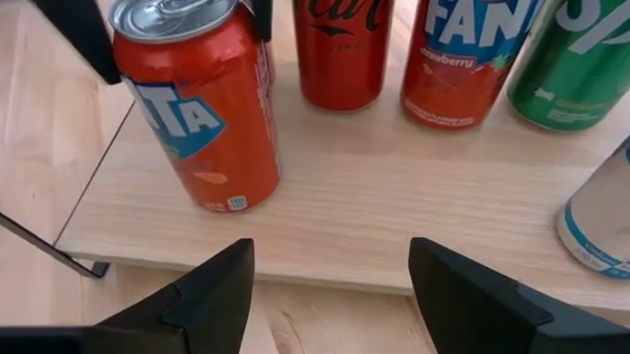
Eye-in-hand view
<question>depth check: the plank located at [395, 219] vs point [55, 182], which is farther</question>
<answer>Point [55, 182] is further.</answer>
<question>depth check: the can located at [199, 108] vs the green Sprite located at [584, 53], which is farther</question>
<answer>The green Sprite is further.</answer>
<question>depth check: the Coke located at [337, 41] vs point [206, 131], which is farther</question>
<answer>The Coke located at [337, 41] is further.</answer>
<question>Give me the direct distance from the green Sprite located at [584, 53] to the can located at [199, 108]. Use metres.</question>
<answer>Around 0.213 m.</answer>
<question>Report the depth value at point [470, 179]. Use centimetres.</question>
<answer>Depth: 23.8 cm.</answer>
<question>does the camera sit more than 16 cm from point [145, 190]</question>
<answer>yes</answer>
